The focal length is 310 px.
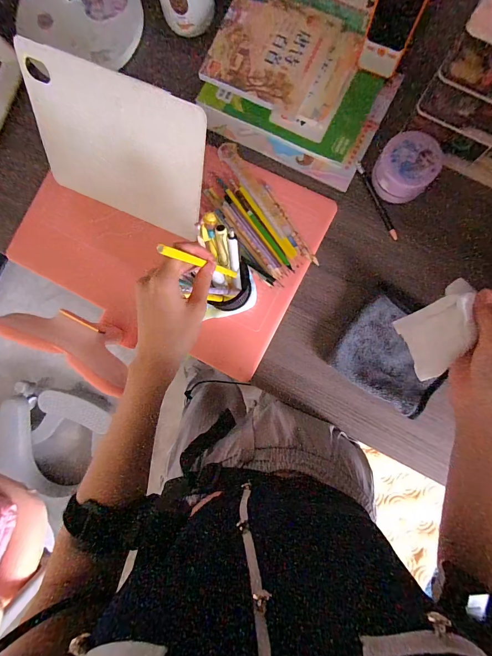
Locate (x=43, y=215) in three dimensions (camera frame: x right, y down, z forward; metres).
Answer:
(-0.333, -0.185, 0.515)

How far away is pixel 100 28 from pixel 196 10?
0.603 feet

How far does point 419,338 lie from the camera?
0.306 m

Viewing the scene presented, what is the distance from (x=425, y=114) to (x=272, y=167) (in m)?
0.223

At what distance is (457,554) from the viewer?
275 mm

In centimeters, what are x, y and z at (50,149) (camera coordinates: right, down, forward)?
(-31.0, -28.3, 49.8)

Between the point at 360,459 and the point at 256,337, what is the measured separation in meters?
0.224

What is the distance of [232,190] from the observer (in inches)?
19.79

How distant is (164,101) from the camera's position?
1.244 ft

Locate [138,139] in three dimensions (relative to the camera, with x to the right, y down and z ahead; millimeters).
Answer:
(-149, -260, 432)

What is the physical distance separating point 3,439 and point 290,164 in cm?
132.2

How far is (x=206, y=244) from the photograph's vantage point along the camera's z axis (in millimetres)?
382

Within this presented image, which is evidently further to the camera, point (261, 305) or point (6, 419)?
point (6, 419)

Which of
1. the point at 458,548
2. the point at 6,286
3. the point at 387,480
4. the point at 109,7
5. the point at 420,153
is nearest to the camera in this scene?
the point at 458,548

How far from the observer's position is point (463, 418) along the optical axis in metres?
0.288

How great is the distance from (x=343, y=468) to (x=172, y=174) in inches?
17.64

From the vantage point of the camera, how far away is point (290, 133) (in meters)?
0.509

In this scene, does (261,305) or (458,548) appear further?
(261,305)

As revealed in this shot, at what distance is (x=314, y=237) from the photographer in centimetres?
50.1

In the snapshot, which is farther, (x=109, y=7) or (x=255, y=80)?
(x=109, y=7)

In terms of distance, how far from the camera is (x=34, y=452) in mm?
1169

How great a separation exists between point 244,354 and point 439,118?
42.5 cm

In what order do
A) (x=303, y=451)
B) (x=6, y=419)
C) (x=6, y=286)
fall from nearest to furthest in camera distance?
(x=303, y=451), (x=6, y=419), (x=6, y=286)
